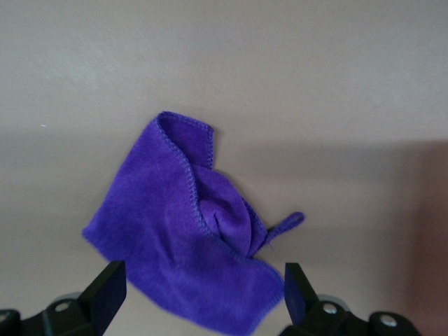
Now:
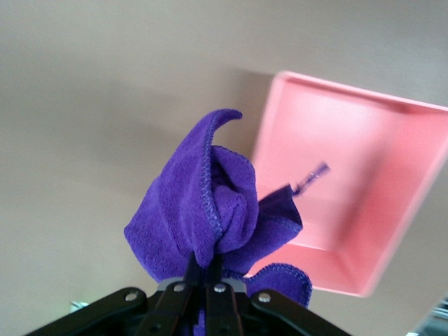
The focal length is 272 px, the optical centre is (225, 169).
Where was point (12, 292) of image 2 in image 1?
out of view
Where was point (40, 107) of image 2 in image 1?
[77, 282]
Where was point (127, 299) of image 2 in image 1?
on the gripper
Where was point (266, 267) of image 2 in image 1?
moved
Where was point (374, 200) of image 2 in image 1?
out of view
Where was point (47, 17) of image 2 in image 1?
[76, 138]
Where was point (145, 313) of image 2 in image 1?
on the gripper
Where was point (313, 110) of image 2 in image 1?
out of view
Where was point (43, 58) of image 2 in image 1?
[74, 204]
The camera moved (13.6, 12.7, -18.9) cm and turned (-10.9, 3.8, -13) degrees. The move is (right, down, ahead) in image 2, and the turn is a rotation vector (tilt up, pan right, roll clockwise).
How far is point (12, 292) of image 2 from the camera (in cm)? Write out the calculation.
In image 1: out of view, so can't triangulate
Depth ≈ 62.3 cm
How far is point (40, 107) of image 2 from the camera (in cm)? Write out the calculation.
In image 1: (77, 282)
Lens distortion: small
Without the rotation = (77, 282) rotated by (10.9, -3.8, 13) degrees = (45, 192)
Parallax in y = 192 − 107 = 85 px
Pixels from centre = 192 − 169 = 23 px
Depth = (focal length × move down − pixels from centre × move ahead) / parallax = (272 × 12.7 − 23 × (-18.9)) / 85 = (3454.4 − (-434.7)) / 85 = 3889.1 / 85 = 45.8 cm
